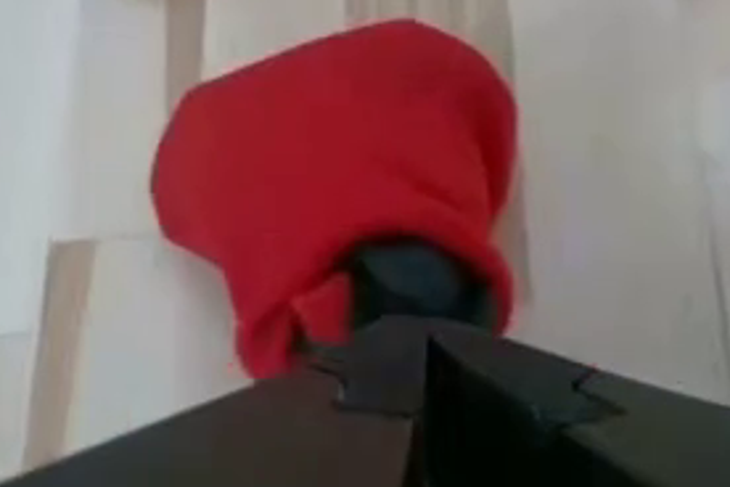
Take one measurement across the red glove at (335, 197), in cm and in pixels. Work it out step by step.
Real size: about 8.5 cm
Edge pixels: (166, 234), (510, 160)
Apparent size = sqrt((510 - 166)^2 + (234 - 160)^2) = 352 px
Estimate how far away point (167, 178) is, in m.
0.212
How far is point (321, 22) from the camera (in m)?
0.250
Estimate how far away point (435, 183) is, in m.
0.180
